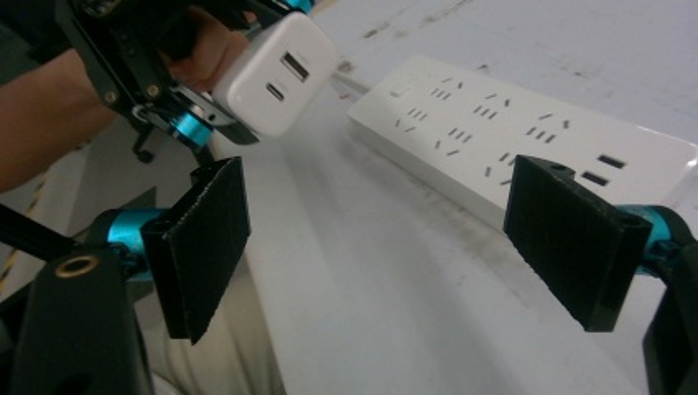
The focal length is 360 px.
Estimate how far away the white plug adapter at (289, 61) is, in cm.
14.2
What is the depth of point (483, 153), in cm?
22.5
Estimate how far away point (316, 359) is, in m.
0.22
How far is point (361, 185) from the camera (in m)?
0.29
